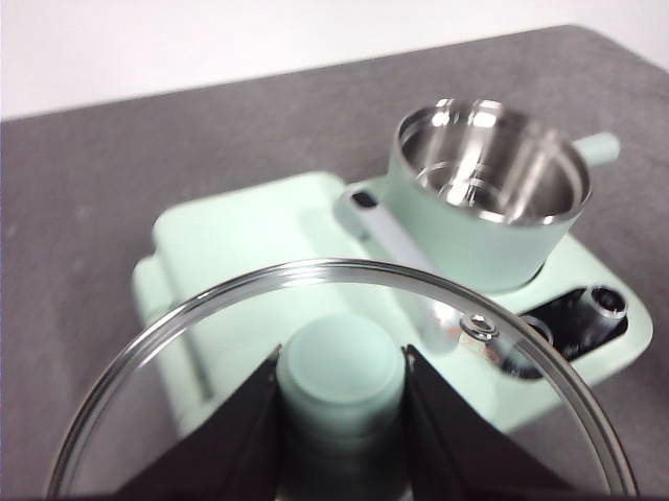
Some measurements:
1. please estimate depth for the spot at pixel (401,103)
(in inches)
27.1 inches.
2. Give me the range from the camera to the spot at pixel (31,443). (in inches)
13.2 inches.
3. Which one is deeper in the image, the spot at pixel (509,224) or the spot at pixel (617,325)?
The spot at pixel (617,325).
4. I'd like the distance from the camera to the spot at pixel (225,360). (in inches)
11.7 inches.
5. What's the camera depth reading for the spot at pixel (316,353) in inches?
4.2 inches.
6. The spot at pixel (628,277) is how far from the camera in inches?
19.8 inches.
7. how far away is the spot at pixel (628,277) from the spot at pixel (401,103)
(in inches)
14.7 inches.
